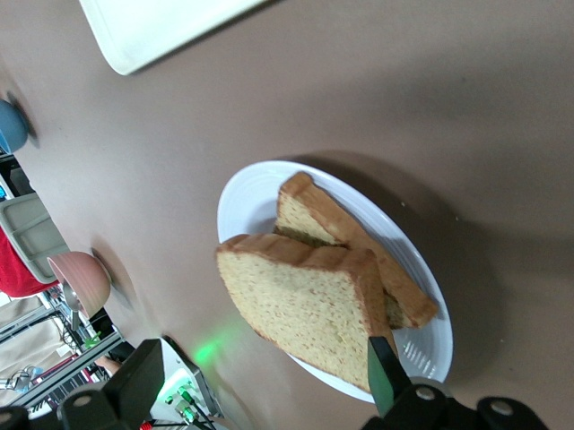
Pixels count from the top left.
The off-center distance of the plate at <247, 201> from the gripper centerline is 0.02 meters to the left.
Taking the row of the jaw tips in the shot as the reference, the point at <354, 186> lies above it.
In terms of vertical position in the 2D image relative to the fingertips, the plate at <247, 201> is further up.
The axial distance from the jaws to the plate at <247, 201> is 0.13 meters.
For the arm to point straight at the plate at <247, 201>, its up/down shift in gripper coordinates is 0.06 meters up.
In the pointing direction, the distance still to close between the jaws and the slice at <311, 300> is 0.05 meters.
